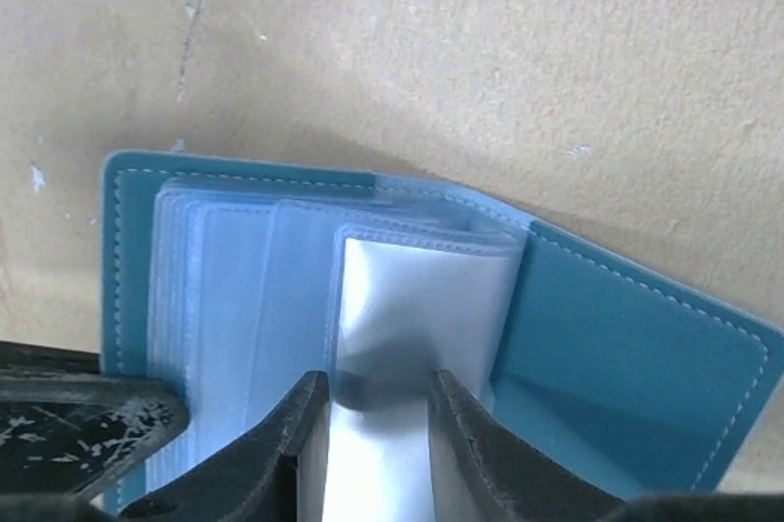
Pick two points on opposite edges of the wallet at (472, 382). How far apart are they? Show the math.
Physical size ≈ 14.6 cm
Edge pixels: (103, 345), (760, 411)
Size in the image = √((760 - 103)² + (411 - 345)²) = 660 px
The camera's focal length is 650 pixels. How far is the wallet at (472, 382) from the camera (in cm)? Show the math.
Distance from the camera = focal length × physical size / size in the image = 650 × 14.6 / 660 = 14.4 cm
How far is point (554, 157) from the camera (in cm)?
14.6
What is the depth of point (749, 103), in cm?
12.9
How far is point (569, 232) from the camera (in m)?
0.150
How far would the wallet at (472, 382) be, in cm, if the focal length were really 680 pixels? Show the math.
Distance from the camera = focal length × physical size / size in the image = 680 × 14.6 / 660 = 15.0 cm
